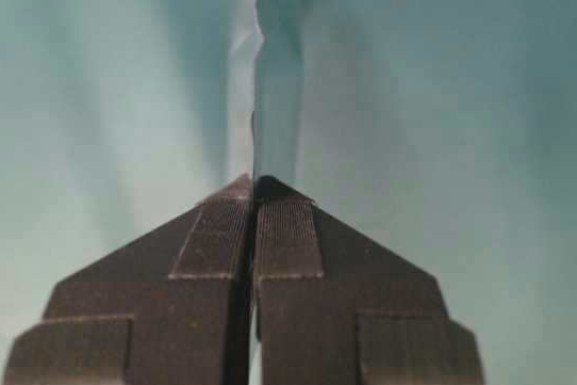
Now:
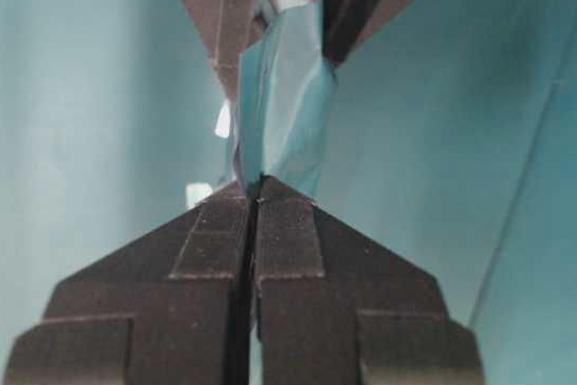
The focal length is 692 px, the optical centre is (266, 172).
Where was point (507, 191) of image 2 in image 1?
[576, 6]
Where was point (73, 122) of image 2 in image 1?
[123, 76]
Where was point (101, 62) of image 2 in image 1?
[126, 8]
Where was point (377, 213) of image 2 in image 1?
[444, 78]
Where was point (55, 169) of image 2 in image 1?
[124, 129]
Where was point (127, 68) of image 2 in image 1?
[150, 6]
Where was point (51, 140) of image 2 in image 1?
[111, 101]
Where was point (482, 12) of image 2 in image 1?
out of view
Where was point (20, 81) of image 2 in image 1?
[67, 52]
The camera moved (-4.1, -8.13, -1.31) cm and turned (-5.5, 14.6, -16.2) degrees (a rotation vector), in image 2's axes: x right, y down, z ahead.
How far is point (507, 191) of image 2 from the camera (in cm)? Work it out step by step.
In image 1: (576, 6)
Lens distortion: small
Without the rotation = (576, 6) rotated by (5.5, -14.6, 16.2) degrees = (428, 16)
Disparity in y = 16 − 191 = -175 px
Pixels from centre = 16 − 172 = -156 px
Depth = (focal length × move down − pixels from centre × move ahead) / disparity = (692 × (-8.13) − (-156) × (-1.31)) / (-175) = (-5625.96 − 204.36) / (-175) = -5830.32 / (-175) = 33.3 cm
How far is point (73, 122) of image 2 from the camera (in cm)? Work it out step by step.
In image 1: (123, 76)
Lens distortion: small
Without the rotation = (123, 76) rotated by (5.5, -14.6, 16.2) degrees = (-31, -71)
Disparity in y = -71 − 122 = -193 px
Pixels from centre = -71 − 172 = -243 px
Depth = (focal length × move down − pixels from centre × move ahead) / disparity = (692 × (-8.13) − (-243) × (-1.31)) / (-193) = (-5625.96 − 318.33) / (-193) = -5944.29 / (-193) = 30.8 cm
